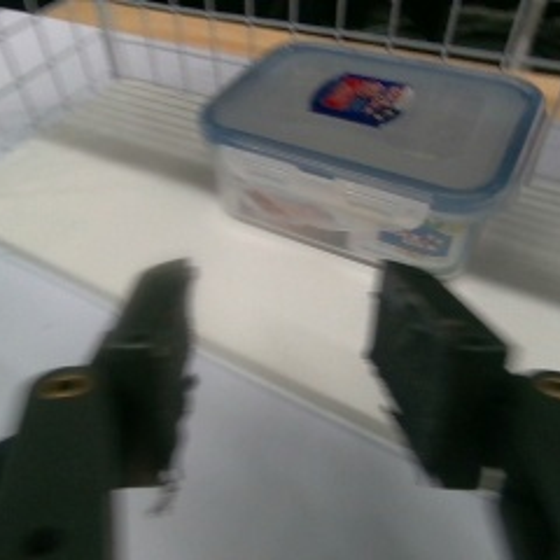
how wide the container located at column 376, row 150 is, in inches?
4.7 in
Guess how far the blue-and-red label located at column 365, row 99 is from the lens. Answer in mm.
205 mm
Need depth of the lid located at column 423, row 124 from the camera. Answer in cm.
19.1 cm
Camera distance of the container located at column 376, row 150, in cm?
18.3 cm
